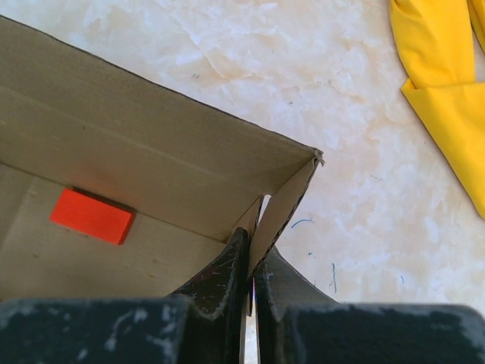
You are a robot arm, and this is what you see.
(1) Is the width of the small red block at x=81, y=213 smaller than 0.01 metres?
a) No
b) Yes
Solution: a) No
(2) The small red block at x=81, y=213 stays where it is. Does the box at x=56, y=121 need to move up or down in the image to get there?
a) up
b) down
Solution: b) down
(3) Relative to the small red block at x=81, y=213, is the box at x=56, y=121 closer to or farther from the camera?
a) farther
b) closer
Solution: b) closer
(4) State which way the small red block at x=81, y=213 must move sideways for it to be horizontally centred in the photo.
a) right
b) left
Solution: a) right
